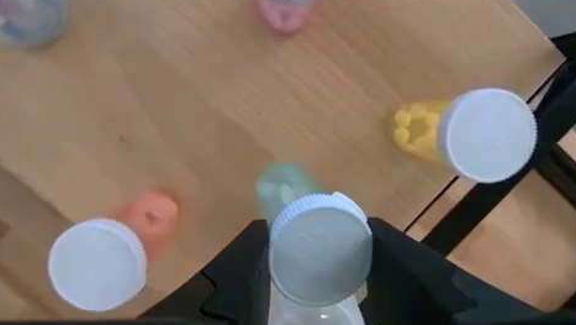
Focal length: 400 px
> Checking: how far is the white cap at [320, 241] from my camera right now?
94 millimeters
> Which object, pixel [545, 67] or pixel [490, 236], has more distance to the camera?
pixel [490, 236]
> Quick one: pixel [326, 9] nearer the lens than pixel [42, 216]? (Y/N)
Y
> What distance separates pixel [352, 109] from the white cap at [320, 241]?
91 millimeters
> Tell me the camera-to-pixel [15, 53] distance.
163 millimeters
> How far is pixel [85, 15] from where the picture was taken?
164 millimeters
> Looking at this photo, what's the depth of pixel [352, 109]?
172 millimeters
